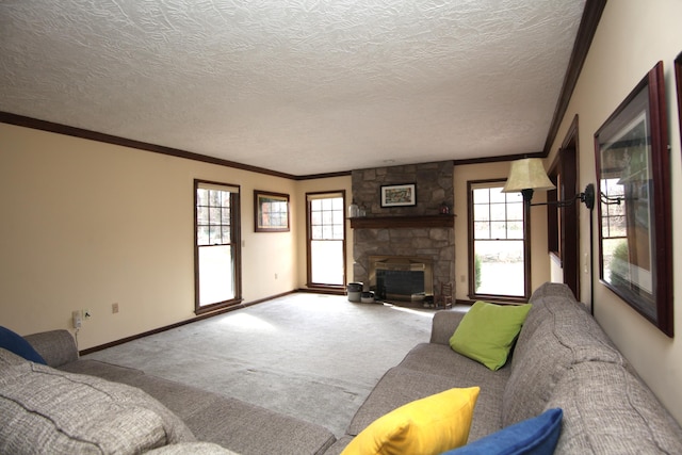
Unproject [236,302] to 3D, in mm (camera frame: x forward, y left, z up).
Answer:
(5828, 1683, -1196)

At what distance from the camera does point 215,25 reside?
6.38 ft

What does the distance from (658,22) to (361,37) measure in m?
1.39

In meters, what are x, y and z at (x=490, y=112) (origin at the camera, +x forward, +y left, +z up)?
(3.51, -1.44, 1.11)

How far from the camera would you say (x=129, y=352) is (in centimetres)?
389

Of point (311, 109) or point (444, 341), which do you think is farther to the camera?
point (311, 109)

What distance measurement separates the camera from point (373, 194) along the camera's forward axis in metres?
6.51

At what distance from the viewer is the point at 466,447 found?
78 cm

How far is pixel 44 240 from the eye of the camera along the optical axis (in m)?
3.58

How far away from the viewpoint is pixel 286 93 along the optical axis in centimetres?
293

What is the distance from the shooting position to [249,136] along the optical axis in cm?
428

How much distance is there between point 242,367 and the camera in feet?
11.2

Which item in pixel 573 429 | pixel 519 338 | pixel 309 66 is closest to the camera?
pixel 573 429

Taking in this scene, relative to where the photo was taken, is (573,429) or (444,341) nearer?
(573,429)

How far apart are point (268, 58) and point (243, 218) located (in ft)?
13.1

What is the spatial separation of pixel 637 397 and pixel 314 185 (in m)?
6.54

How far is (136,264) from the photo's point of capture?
4410mm

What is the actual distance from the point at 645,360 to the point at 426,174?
4.96 m

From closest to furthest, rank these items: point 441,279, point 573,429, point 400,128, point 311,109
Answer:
point 573,429 < point 311,109 < point 400,128 < point 441,279

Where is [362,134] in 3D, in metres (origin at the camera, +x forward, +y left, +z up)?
(4.25, -0.26, 1.08)

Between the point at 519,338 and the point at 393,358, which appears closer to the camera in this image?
the point at 519,338

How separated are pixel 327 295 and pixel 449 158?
3285 millimetres

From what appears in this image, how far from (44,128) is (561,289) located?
4.70 meters
